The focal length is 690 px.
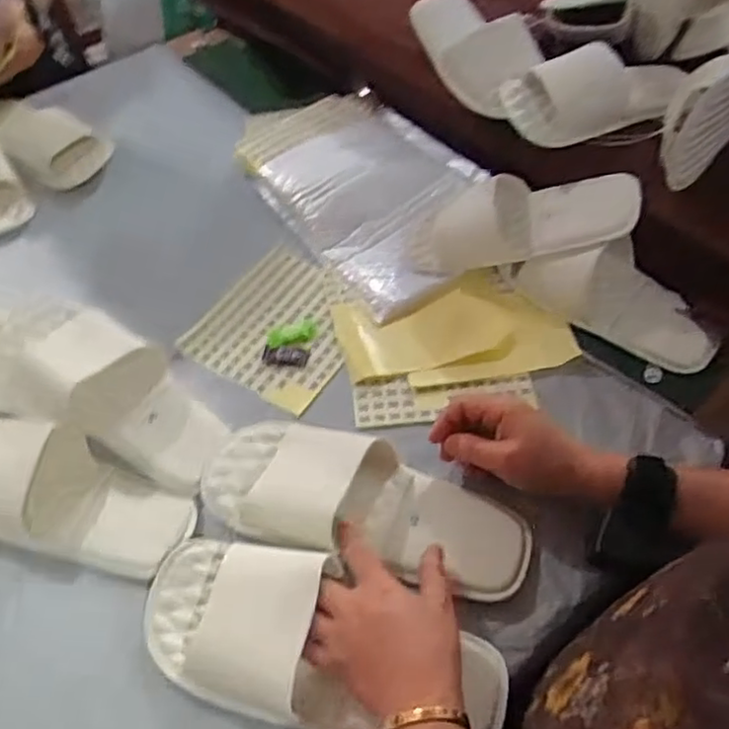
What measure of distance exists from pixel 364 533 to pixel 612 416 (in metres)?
0.254

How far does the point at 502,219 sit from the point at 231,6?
582 millimetres

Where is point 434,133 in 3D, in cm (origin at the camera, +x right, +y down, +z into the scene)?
(8.5, -28.3, 84.3)

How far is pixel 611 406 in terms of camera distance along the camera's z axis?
2.075ft

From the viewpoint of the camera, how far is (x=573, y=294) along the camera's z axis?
69.9 centimetres

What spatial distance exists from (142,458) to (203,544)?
9.8cm

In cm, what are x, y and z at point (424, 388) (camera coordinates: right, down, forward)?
(5.7, 2.3, 65.2)

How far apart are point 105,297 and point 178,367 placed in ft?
0.836

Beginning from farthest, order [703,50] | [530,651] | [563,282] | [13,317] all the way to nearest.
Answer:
[703,50] → [563,282] → [13,317] → [530,651]

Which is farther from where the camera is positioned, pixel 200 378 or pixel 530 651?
pixel 200 378

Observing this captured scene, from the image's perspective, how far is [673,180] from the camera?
638 mm

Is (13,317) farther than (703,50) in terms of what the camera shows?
No

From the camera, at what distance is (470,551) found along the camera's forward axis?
21.49 inches

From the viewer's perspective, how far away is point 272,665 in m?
0.482

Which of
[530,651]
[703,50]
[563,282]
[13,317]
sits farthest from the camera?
[703,50]

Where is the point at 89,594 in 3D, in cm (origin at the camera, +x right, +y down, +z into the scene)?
(-21.4, 17.8, 53.3)

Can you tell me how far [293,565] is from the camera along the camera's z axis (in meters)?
0.507

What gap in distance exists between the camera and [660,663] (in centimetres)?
29.7

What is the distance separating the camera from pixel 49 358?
613mm

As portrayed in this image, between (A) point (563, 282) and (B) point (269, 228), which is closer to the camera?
(A) point (563, 282)

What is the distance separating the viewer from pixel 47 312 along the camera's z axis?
640 millimetres

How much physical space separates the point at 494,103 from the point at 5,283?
23.76 inches

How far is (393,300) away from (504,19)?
0.334 metres
